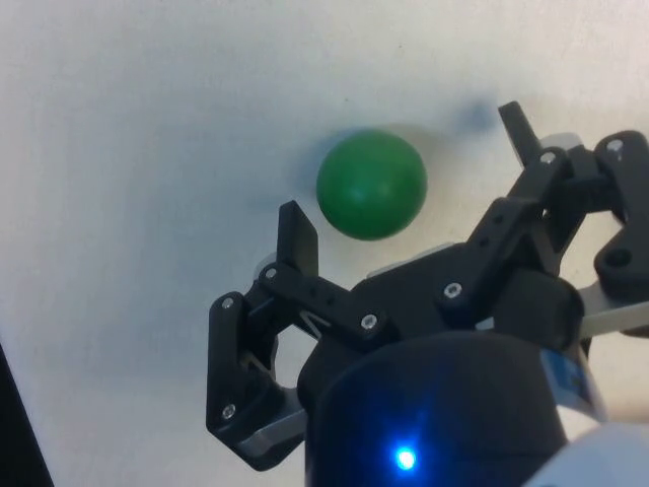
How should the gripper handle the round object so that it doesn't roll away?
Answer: Close both fingers slowly and evenly around its middle.
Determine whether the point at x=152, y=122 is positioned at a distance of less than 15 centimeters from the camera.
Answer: no
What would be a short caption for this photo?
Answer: Robot gripper reaching for a green ball
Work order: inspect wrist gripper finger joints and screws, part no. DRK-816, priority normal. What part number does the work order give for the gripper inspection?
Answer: DRK-816
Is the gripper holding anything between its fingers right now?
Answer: No, it's open and empty
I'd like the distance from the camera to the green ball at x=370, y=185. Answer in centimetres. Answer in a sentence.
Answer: The distance from the camera to the green ball at x=370, y=185 is 22.6 centimeters.
